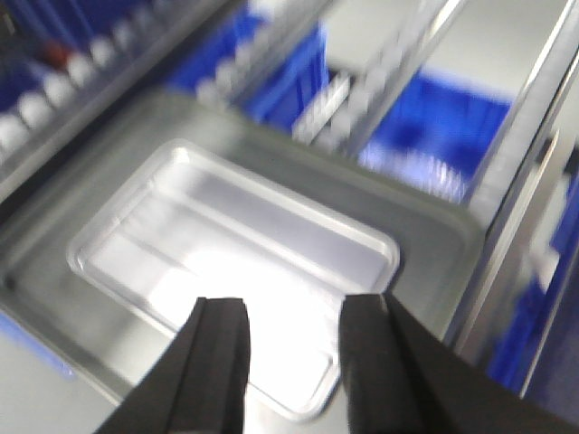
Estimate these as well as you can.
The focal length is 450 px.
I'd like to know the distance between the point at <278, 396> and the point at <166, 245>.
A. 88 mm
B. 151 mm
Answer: B
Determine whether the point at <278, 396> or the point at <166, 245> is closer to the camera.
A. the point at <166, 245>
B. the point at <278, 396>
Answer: B
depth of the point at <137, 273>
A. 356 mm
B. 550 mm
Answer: A
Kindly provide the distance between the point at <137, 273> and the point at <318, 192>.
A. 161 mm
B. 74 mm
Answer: A
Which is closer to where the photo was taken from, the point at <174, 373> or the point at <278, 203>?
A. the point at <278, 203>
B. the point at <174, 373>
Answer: B
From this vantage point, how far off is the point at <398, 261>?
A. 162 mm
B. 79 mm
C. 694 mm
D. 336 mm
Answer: D
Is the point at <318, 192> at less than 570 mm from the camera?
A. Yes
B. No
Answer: A
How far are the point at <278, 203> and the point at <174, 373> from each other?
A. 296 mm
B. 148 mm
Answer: A
